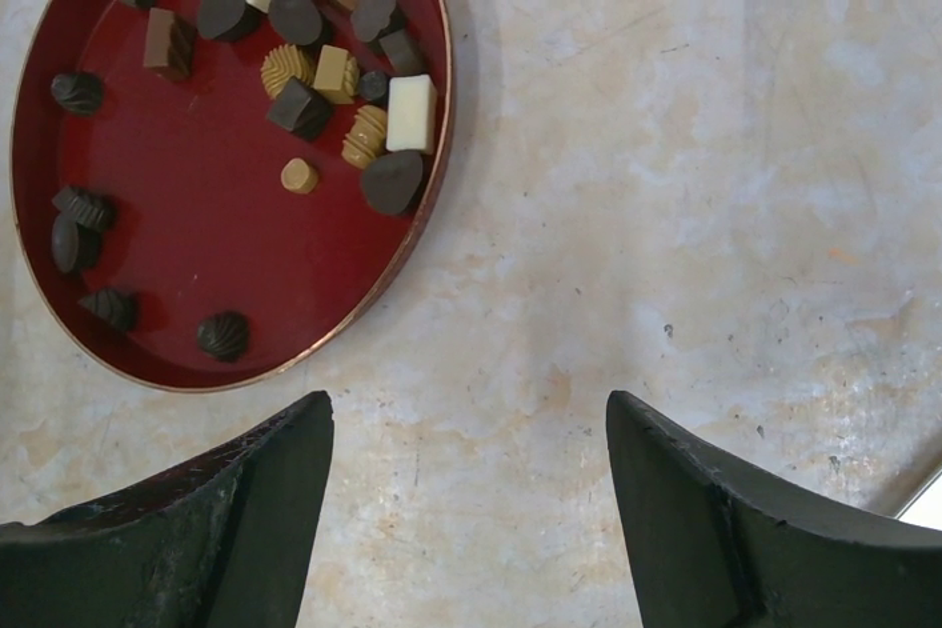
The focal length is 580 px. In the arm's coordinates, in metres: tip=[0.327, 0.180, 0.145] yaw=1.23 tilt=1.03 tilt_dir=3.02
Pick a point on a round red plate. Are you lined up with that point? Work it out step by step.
Round red plate: at (220, 243)
Going straight down, the gripper lands at: (568, 399)
Gap right in the picture ≈ -0.201 m
Gap up in the picture ≈ 0.088 m
Picture right, in the arm's axes = (cos(yaw), sin(yaw)) = (cos(1.23), sin(1.23)) = (0.334, 0.942)
Picture up, in the arm's axes = (-sin(yaw), cos(yaw)) = (-0.942, 0.334)
Move = gap right · picture right + gap up · picture up = -0.201 · (0.334, 0.942) + 0.088 · (-0.942, 0.334) = (-0.150, -0.160) m
Goal = tip + move = (0.327, 0.180) + (-0.150, -0.160) = (0.177, 0.020) m
Length of the move = √((-0.150)² + (-0.160)²) = 0.219 m
Lined up (within 0.02 m)? 0.219 ≥ 0.02, so no
